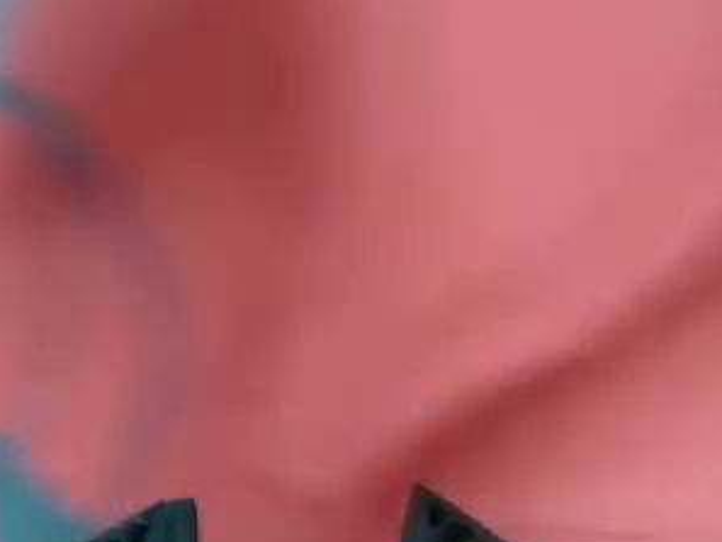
Question: What is the depth value of point (98, 307), in centimetres? No need to be exact. Reply in plain English.
Answer: The depth is 19 cm.

Question: Tell me the distance from the viewpoint to point (382, 161). Use centimetres. No need to be exact. Reply in plain English.
Answer: Close to 19 cm.

Question: Give me the depth of the red shirt at (460, 125). Use centimetres. No need to be exact. Reply in plain English.
Answer: Its depth is about 19 cm.

Question: What's the depth of point (550, 200) in this frame, in centimetres? No need to be exact. Reply in plain English.
Answer: Close to 19 cm.

Question: How far is point (98, 64) away from the red shirt at (460, 125), in centimetres? No need to be exact. Reply in plain English.
Answer: Estimated: 6 cm.

